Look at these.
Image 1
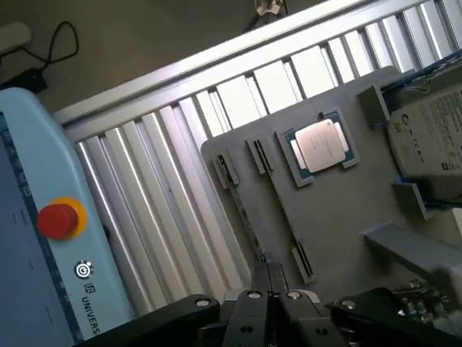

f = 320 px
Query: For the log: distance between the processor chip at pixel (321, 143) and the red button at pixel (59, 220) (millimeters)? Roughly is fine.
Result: Looks like 237 mm.
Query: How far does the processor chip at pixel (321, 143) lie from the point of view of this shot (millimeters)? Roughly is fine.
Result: That's 295 mm.
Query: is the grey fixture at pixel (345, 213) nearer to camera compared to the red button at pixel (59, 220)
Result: no
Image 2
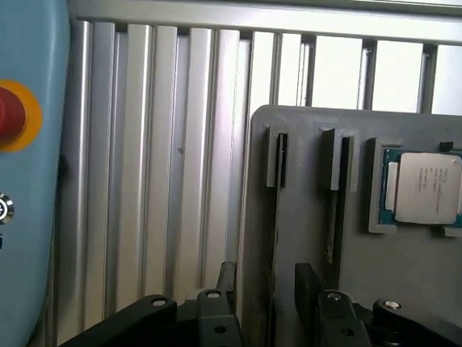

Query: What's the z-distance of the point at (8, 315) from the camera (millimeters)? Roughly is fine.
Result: Around 174 mm.
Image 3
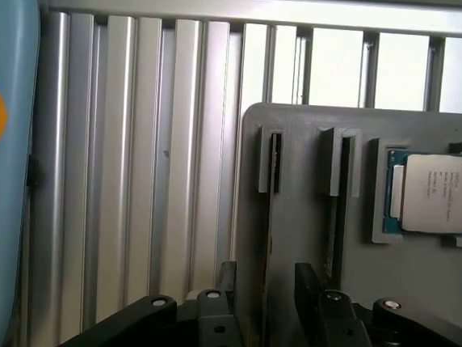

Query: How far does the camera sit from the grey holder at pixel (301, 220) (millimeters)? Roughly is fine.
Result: Looks like 182 mm.
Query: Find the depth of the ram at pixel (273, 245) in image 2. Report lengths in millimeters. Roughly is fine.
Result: It's roughly 193 mm from the lens.
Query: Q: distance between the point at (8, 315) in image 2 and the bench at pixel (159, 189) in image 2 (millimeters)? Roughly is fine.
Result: ~108 mm
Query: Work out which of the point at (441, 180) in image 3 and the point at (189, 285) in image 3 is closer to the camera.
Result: The point at (441, 180) in image 3 is closer to the camera.
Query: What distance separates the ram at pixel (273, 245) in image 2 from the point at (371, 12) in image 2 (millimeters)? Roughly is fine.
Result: Close to 165 mm.
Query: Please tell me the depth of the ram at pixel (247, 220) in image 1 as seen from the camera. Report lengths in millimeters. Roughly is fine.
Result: About 311 mm.
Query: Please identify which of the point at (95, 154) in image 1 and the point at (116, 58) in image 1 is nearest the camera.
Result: The point at (95, 154) in image 1 is closest.
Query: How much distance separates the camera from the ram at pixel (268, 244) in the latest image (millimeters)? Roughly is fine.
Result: Looks like 171 mm.
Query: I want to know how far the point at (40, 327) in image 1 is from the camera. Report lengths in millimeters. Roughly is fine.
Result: The point at (40, 327) in image 1 sits about 295 mm away.
